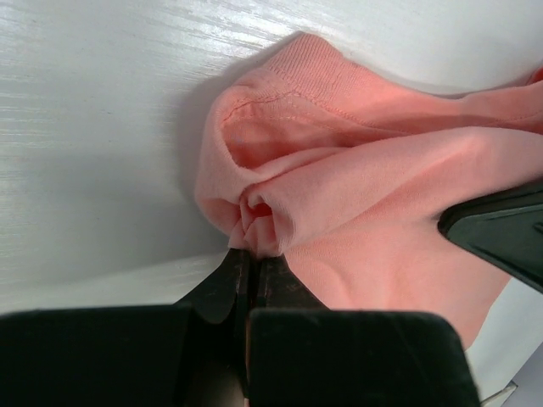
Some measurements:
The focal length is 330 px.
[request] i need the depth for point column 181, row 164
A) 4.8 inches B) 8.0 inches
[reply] A
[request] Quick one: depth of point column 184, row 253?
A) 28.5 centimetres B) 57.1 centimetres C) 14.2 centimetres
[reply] C
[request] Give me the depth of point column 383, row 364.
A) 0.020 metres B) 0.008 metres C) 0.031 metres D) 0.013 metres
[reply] C
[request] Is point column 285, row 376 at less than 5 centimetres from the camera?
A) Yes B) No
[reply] A
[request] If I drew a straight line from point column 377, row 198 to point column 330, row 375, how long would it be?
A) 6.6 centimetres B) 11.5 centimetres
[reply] B
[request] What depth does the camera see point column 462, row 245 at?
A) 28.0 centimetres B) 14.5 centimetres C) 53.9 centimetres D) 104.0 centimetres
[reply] B
